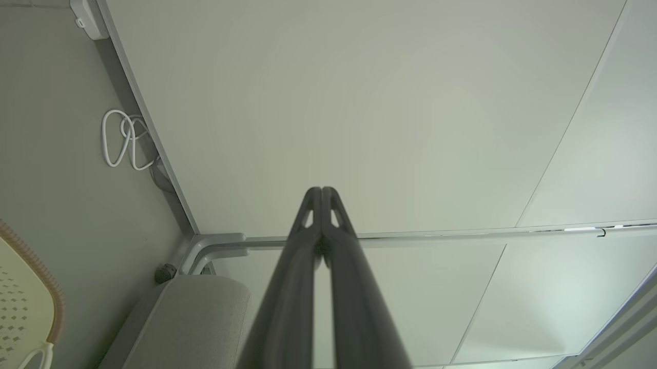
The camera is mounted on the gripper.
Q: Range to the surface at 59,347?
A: ~456 millimeters
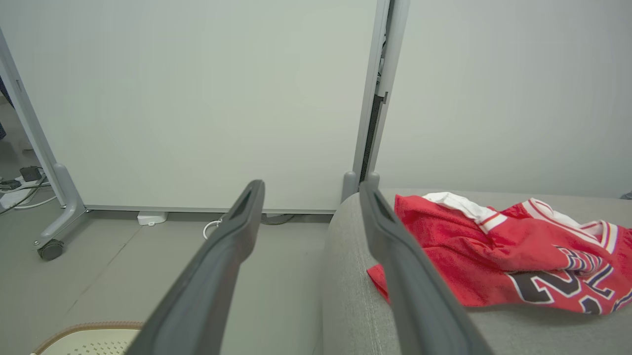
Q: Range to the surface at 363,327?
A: ~281 millimeters
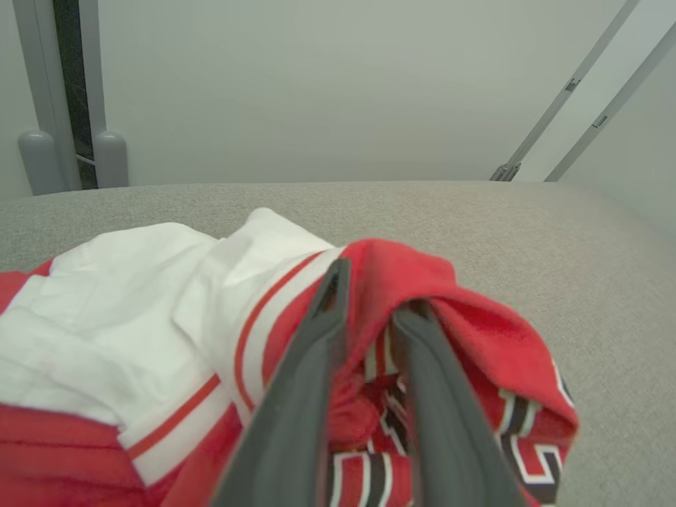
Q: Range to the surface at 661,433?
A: ~242 millimeters
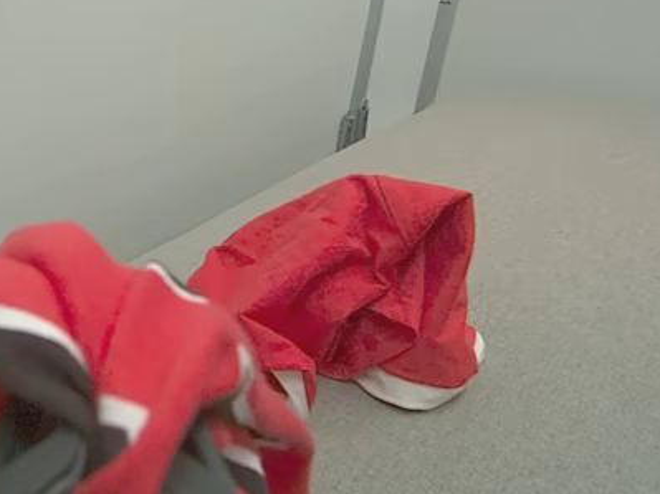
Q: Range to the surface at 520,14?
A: ~1455 millimeters
